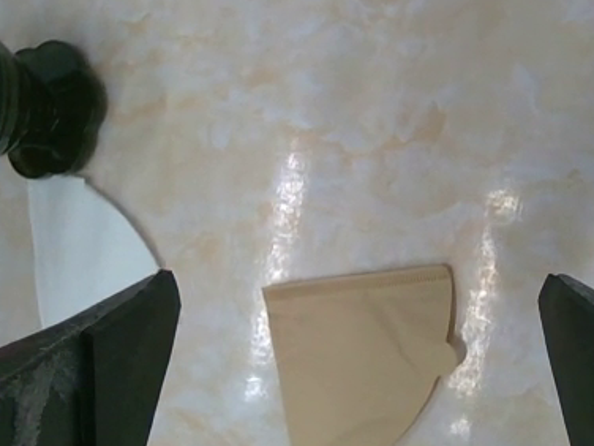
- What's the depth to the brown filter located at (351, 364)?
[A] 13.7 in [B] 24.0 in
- [A] 13.7 in
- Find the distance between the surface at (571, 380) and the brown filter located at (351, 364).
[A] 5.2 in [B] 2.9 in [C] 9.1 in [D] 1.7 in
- [C] 9.1 in
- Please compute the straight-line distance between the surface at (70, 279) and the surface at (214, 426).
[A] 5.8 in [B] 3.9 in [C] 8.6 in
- [A] 5.8 in
